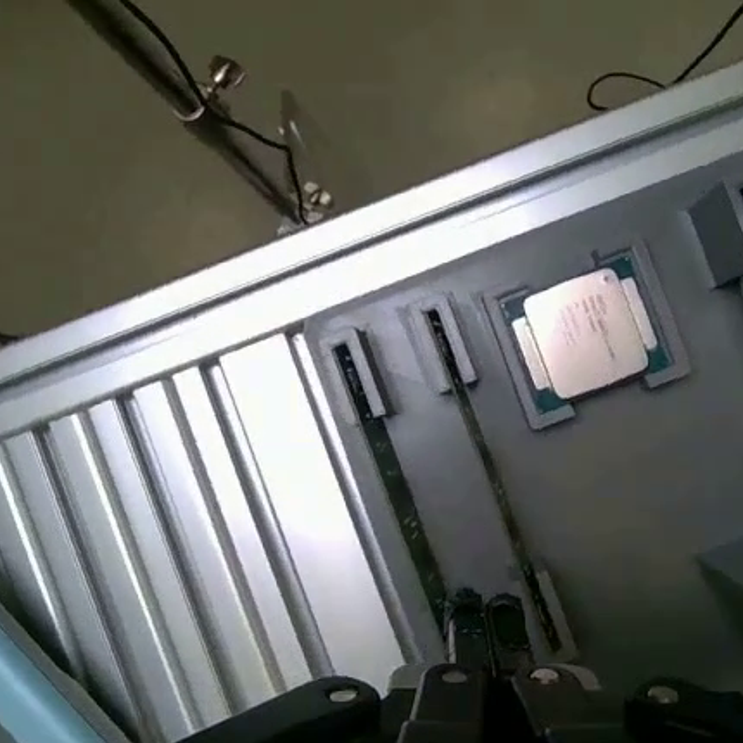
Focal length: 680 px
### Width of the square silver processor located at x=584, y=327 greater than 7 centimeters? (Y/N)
N

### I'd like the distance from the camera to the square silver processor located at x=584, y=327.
25.6 centimeters

